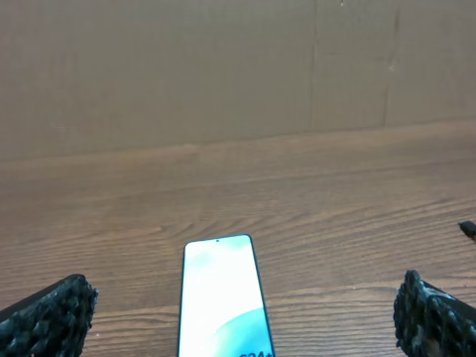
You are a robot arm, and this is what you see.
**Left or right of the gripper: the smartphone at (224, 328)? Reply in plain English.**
For alignment with the smartphone at (224, 328), the direction of travel is left.

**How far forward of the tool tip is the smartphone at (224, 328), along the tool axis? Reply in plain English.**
Projected onto the approach axis, the distance from the fingertips to the smartphone at (224, 328) comes to 113 mm.

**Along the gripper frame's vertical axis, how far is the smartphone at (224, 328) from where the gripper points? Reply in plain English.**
Seen from the wrist camera, the smartphone at (224, 328) sits off the gripper axis vertically, at 155 mm down.

